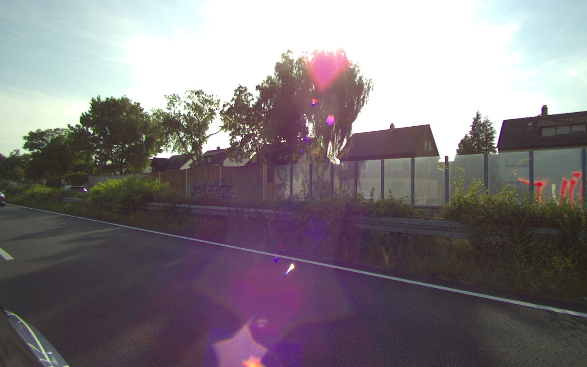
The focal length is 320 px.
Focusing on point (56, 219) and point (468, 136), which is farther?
point (468, 136)

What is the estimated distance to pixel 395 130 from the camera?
46.1 meters

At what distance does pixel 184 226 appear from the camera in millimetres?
11041

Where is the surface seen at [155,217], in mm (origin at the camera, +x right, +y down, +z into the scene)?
(-5312, 1280, 12433)

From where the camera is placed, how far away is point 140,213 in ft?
44.0

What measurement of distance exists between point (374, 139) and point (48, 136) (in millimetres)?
77376

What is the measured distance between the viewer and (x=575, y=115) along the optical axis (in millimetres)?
33615

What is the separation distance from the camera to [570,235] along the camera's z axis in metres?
5.01

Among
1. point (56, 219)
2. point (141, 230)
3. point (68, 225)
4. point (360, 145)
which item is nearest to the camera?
point (141, 230)

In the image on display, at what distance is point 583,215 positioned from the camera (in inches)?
199

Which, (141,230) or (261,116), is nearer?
(141,230)

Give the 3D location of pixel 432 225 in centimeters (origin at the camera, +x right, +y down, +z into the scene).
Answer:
(273, 81, 635)

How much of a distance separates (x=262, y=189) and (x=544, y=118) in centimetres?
3196

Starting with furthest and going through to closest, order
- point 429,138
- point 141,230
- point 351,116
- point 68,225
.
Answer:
point 429,138, point 351,116, point 68,225, point 141,230

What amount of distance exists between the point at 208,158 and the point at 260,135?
36.6 m

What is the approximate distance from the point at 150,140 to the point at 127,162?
547cm

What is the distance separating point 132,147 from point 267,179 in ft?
131

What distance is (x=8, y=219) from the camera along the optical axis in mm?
15588

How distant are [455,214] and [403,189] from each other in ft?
120

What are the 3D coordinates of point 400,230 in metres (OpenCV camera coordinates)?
(2.23, 0.95, 6.78)

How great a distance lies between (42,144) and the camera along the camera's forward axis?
7729cm

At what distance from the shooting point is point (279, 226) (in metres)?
8.90

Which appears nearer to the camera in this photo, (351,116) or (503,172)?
(351,116)
